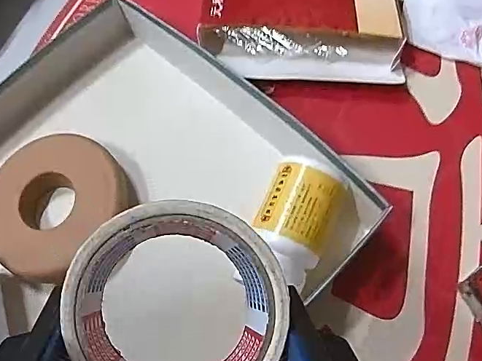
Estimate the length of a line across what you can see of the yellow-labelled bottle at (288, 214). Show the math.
Physical size ~ 3.3 cm
Opposite edges: (262, 202), (328, 233)
Apparent size = sqrt((328 - 262)**2 + (233 - 202)**2) = 73 px
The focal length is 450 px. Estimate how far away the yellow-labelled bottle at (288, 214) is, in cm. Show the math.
Depth = focal length * physical size / apparent size = 450 * 3.3 / 73 = 20.3 cm
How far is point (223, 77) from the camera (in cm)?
23.4
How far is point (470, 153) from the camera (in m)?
0.218
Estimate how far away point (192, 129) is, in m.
0.253
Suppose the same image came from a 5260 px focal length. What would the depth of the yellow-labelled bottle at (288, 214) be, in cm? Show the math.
Depth = focal length * physical size / apparent size = 5260 * 3.3 / 73 = 237.8 cm
